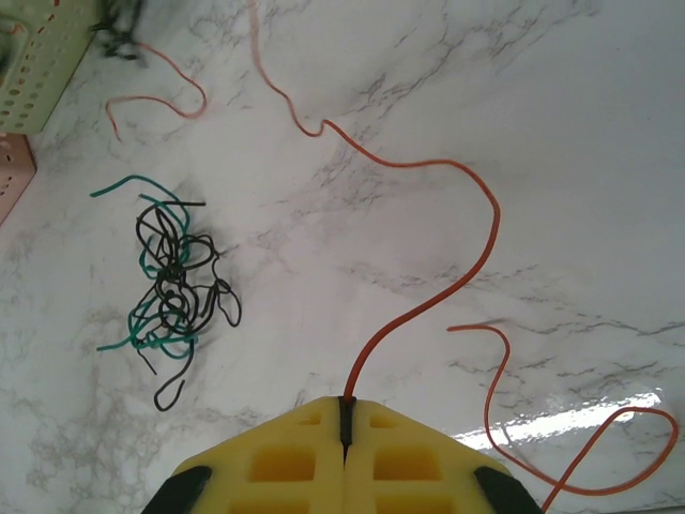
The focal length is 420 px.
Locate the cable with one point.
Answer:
(430, 162)

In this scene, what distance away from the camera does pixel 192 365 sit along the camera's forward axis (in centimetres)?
33.7

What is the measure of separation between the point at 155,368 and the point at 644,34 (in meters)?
0.391

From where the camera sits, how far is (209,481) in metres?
0.060

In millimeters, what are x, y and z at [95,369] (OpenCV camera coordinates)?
(-247, 110, 419)

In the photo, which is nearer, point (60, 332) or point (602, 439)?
point (602, 439)

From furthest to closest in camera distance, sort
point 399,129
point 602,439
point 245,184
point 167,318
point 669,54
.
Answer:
point 167,318 → point 245,184 → point 399,129 → point 602,439 → point 669,54

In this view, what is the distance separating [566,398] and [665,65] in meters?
0.145

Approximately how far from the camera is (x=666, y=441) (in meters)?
0.175

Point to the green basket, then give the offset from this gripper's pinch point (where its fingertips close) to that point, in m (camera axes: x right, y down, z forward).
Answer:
(32, 55), offset (-0.261, -0.208, 0.259)

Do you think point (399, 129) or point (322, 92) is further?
point (322, 92)

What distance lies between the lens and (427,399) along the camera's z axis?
0.231 metres

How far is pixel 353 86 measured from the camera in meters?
0.239

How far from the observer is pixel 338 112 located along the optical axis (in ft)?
0.806

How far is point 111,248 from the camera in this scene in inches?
15.17

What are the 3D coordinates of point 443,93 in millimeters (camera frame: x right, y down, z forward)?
(51, -84, 212)

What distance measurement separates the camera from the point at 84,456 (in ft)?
1.472

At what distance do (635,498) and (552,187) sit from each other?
14.0cm

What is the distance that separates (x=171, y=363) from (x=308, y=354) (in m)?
0.147
